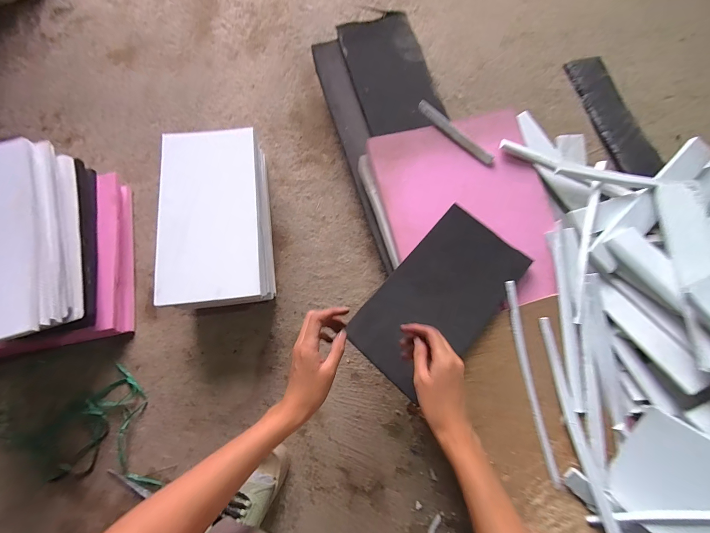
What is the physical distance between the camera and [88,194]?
1.850 feet

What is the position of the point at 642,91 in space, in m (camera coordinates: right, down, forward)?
(0.606, -0.368, 0.670)

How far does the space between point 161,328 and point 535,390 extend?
62.6cm

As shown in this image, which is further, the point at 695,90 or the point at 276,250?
the point at 695,90

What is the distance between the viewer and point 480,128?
556 mm

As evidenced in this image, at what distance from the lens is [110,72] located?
27.69 inches

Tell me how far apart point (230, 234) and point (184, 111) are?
1.269 ft

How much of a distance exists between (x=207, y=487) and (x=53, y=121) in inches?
31.90

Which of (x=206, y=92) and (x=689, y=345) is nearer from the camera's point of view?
(x=689, y=345)

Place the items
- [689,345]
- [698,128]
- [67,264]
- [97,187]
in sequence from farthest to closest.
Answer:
[698,128] → [97,187] → [67,264] → [689,345]

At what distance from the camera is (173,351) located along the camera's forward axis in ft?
1.845

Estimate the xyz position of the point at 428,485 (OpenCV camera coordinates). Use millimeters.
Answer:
(122, 361, 525)

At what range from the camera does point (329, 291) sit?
590 mm

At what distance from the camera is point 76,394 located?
54.2cm

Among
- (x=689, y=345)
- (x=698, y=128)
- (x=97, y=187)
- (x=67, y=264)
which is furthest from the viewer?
(x=698, y=128)

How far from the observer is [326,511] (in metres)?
0.519

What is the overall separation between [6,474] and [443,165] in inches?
34.05

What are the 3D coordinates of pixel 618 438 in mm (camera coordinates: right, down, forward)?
(366, 239, 443)

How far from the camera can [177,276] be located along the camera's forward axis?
1.552ft

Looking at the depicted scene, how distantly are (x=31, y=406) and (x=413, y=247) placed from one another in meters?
0.674

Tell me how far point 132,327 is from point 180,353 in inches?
4.15

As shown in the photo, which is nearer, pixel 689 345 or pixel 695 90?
pixel 689 345

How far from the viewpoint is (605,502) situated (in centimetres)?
42.0
